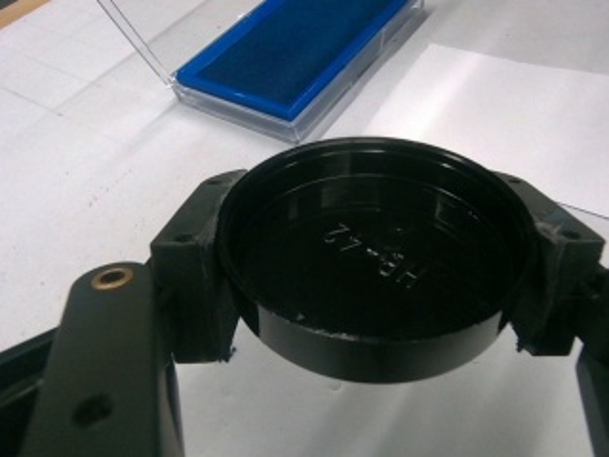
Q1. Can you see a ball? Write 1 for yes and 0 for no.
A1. 0

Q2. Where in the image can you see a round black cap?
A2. (373, 252)

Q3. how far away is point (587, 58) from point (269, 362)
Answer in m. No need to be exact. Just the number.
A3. 0.21

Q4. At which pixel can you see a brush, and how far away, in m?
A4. No brush visible

